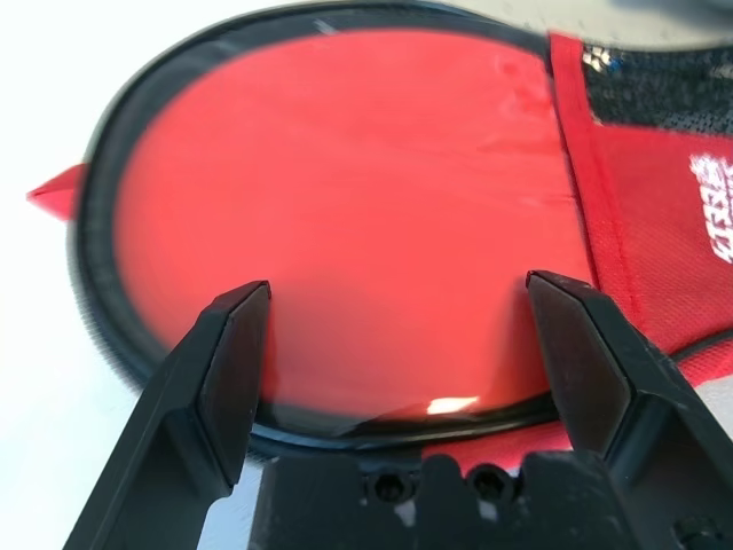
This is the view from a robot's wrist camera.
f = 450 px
whether the spot at pixel (81, 305) is farther from the viewer than the spot at pixel (305, 102)
Return a boolean.
False

Is the spot at pixel (404, 138) or the spot at pixel (212, 53) the nearer one?
The spot at pixel (404, 138).

From the spot at pixel (227, 148), how far is the spot at pixel (20, 329), in centimetres?
8 centimetres.

